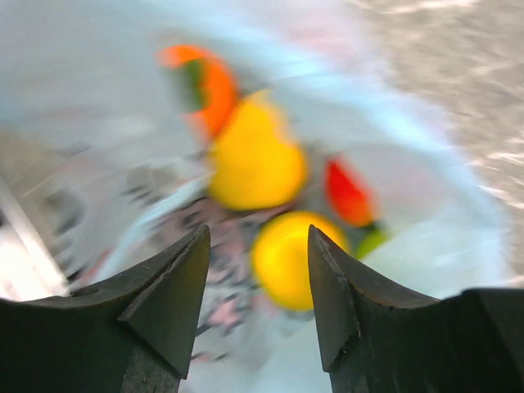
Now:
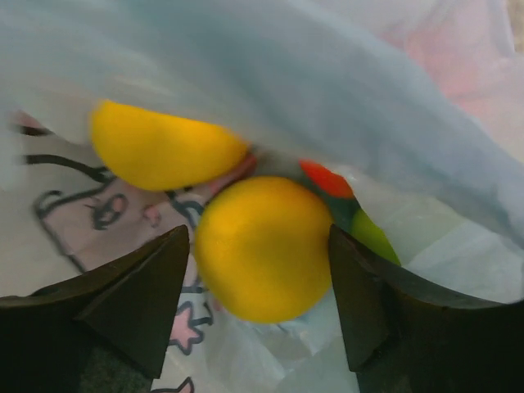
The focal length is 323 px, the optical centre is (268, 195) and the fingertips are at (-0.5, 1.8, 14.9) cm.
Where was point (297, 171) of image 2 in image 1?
[327, 206]
